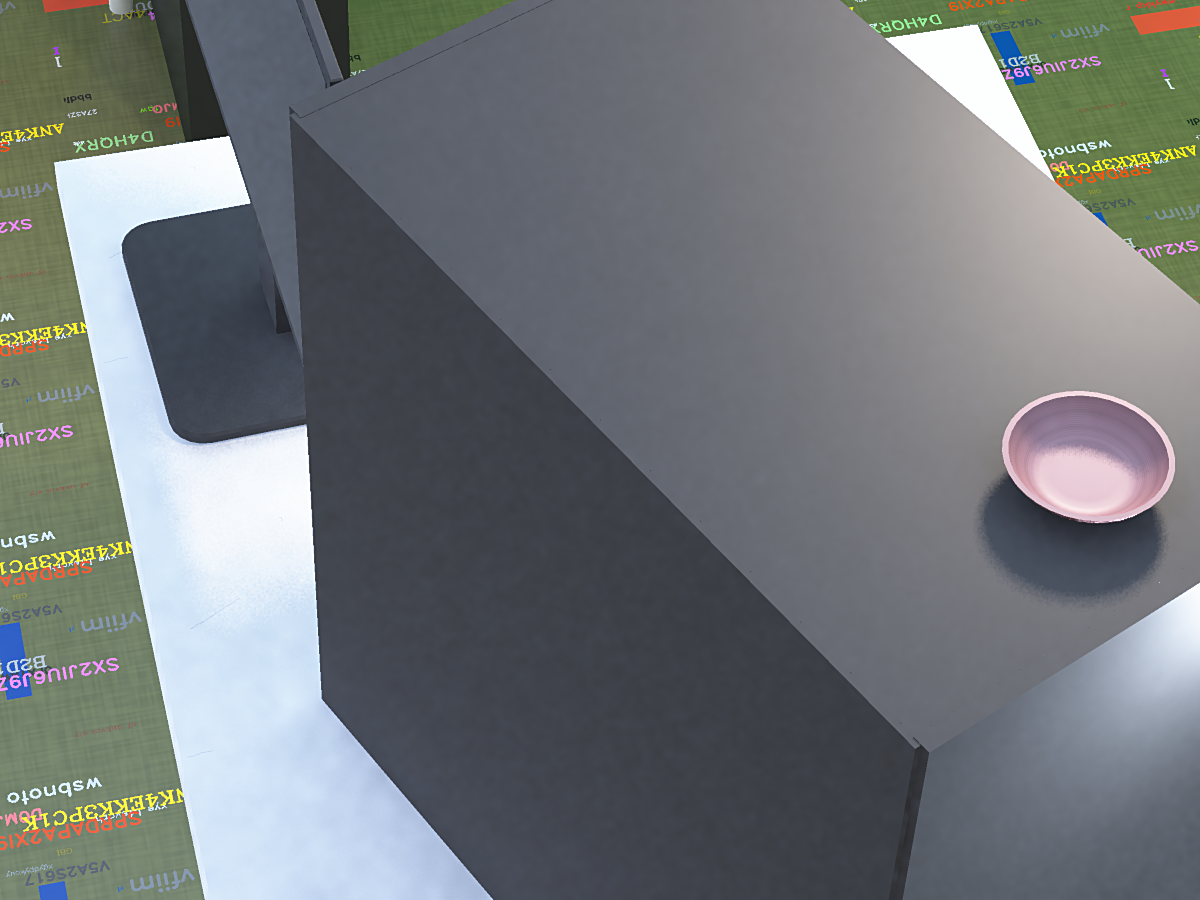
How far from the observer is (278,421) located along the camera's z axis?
226.0cm

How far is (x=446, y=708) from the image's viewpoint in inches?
76.03

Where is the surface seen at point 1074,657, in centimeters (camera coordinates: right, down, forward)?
(22.0, 9.6, 149.9)

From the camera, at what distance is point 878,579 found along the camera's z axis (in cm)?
152.6

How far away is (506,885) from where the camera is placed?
78.07 inches

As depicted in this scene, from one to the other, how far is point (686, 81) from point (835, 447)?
271 mm

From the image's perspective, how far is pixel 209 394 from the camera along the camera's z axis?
7.458 feet

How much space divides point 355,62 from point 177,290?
1451mm

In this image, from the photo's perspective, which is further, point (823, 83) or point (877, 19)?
point (877, 19)

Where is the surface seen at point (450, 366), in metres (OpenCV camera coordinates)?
(-0.079, -0.044, 1.699)

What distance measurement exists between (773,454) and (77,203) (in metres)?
0.976

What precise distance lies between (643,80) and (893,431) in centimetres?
27.9

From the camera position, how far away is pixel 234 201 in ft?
7.925

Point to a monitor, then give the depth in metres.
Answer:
(222, 252), 2.366 metres

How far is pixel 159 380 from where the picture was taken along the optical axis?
228.2cm

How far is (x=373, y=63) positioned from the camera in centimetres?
375.1

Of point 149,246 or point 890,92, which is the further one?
point 149,246

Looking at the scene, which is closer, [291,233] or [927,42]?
[291,233]
